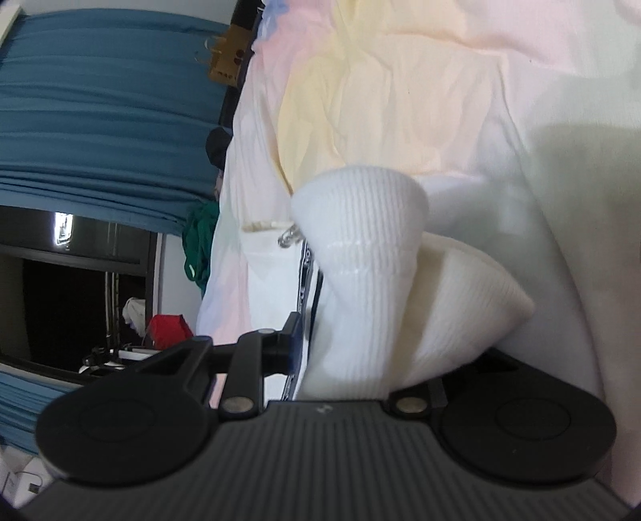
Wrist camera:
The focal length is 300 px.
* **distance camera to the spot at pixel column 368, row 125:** 0.207m
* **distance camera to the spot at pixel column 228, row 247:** 0.513m
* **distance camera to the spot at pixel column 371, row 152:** 0.203m
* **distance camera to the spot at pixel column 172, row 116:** 1.443m
